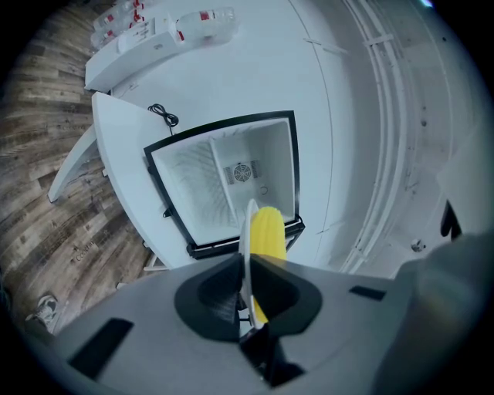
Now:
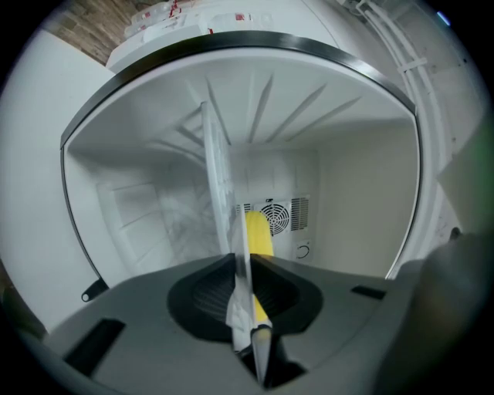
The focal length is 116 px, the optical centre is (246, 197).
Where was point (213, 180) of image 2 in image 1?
[215, 156]
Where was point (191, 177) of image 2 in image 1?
[197, 158]
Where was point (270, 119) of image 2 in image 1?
[228, 133]
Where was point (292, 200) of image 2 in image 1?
[251, 161]
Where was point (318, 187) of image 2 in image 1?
[264, 153]
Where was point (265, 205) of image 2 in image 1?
[237, 166]
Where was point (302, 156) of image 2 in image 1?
[252, 139]
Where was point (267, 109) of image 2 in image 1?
[226, 133]
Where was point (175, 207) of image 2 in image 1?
[191, 175]
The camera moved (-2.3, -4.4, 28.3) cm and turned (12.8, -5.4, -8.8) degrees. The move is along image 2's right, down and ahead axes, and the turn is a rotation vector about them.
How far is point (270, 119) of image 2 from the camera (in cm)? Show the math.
Match in image 1: (228, 133)
Lens distortion: too large to triangulate
Depth by eye ~ 11.5 cm
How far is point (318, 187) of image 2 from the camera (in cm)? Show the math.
Match in image 1: (264, 153)
Lens distortion: too large to triangulate
Depth by eye ~ 26.3 cm
